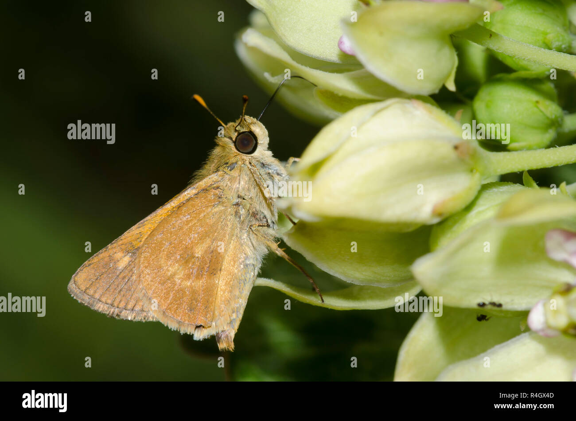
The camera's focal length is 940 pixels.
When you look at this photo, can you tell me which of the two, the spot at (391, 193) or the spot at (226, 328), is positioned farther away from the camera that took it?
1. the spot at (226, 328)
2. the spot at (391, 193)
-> 1
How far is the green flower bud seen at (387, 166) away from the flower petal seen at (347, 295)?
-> 0.6 inches
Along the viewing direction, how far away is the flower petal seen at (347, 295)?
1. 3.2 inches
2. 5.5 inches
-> 1
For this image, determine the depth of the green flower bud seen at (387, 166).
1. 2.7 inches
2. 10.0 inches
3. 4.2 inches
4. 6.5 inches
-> 1
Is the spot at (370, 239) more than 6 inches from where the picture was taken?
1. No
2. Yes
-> 1
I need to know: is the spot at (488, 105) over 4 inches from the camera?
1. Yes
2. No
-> 2
